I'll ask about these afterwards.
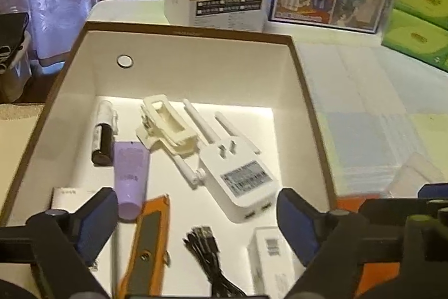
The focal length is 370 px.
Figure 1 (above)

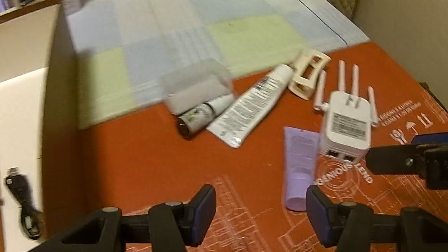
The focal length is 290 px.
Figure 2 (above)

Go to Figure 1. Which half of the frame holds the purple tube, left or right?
left

